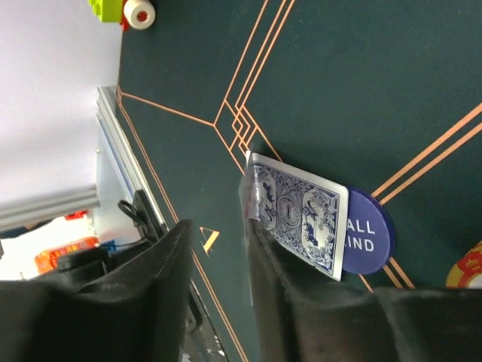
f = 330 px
- Reading the camera's view from left to right, is the gripper reached before the blue disc?
= yes
- Nudging the blue disc sideways with fingers on its left side in the camera's view: toward the gripper or away from the gripper?
= away from the gripper
- Gripper's trailing side when heading for the card at pixel (x=298, y=205), camera view: right or left?
= left
